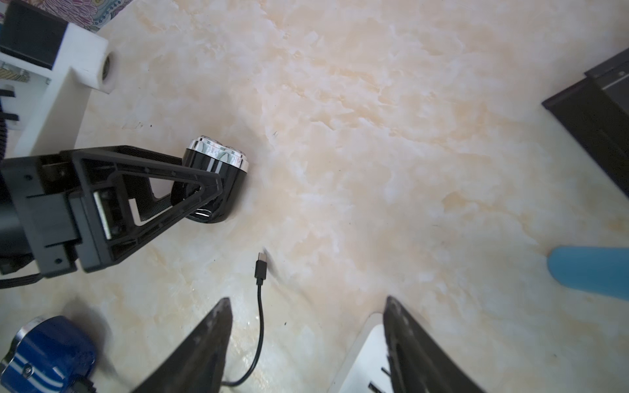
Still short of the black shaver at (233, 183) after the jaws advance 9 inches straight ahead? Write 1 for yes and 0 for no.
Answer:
0
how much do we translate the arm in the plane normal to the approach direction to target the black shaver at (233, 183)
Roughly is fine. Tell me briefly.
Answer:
3 inches left and 0 inches up, then it's aligned.
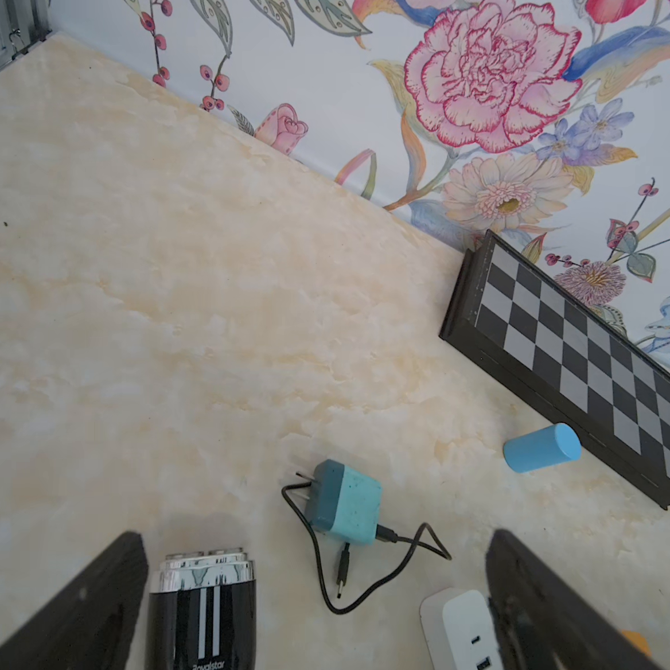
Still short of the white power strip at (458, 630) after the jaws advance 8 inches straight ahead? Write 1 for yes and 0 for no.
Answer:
0
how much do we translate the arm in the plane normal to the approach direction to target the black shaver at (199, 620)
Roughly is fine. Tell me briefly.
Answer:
2 inches left and 5 inches down, then it's aligned.
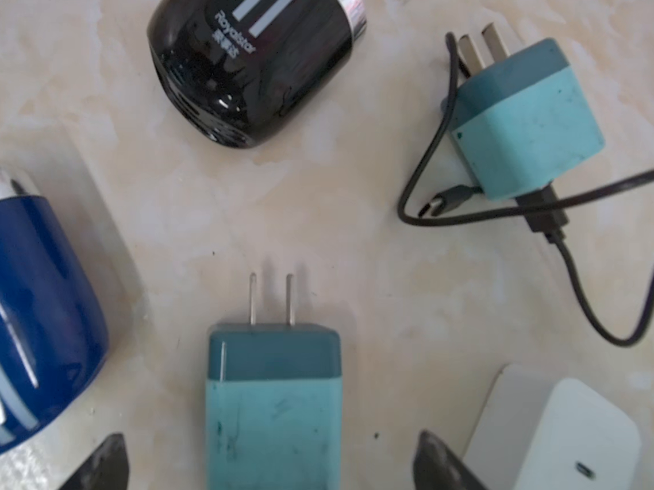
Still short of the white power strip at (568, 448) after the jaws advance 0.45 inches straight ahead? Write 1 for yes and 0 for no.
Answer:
1
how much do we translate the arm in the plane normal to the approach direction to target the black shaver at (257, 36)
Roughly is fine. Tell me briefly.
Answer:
0 inches left and 3 inches up, then it's aligned.
